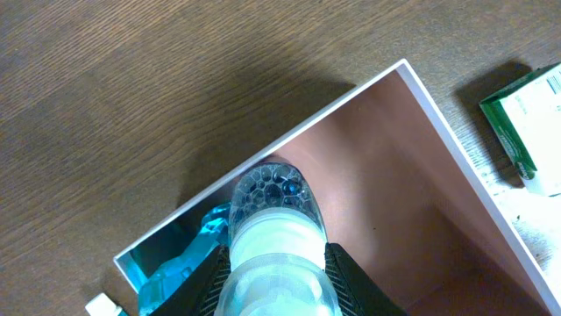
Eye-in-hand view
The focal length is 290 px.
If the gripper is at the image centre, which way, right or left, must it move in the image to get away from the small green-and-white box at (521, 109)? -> Left
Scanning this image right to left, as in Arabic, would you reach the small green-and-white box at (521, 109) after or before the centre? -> Before
